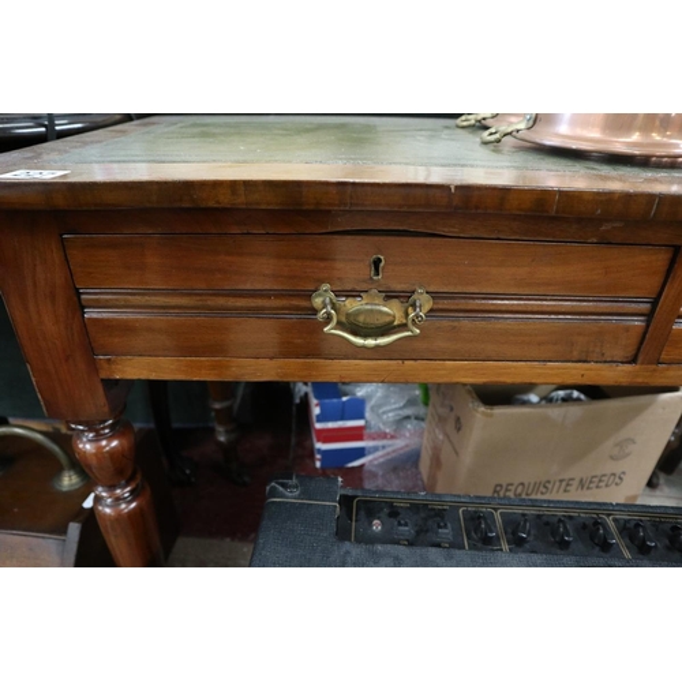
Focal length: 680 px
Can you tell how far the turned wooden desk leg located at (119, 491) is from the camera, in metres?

Roughly 0.672 m

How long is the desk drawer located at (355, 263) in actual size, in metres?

Roughly 0.491 m

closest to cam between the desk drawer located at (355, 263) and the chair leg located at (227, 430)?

The desk drawer

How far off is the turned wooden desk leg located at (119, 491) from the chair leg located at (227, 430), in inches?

Roughly 13.7 in

